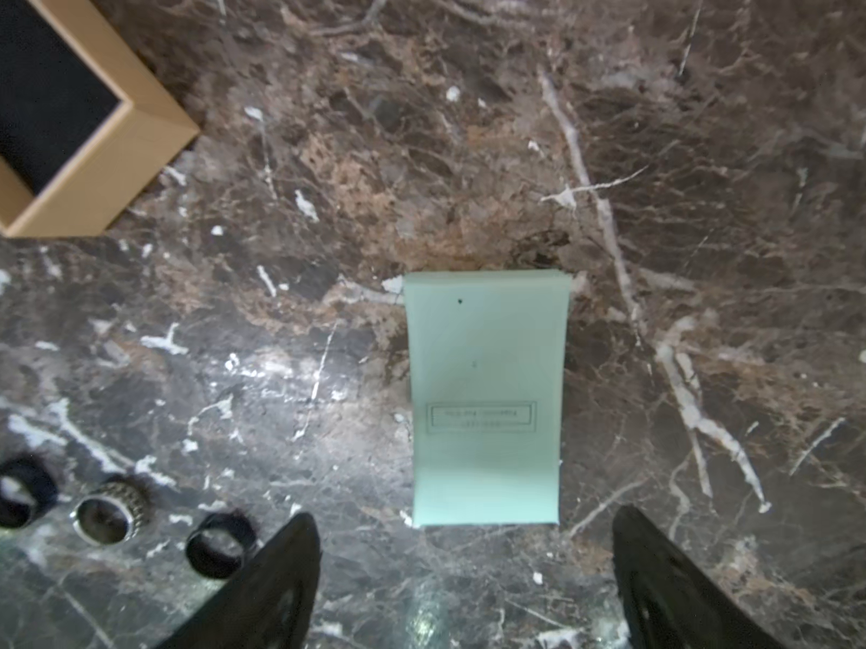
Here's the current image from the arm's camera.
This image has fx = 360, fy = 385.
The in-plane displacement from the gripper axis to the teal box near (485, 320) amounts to 0.2 inches to the right and 1.6 inches up.
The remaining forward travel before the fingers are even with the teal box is 1.4 inches.
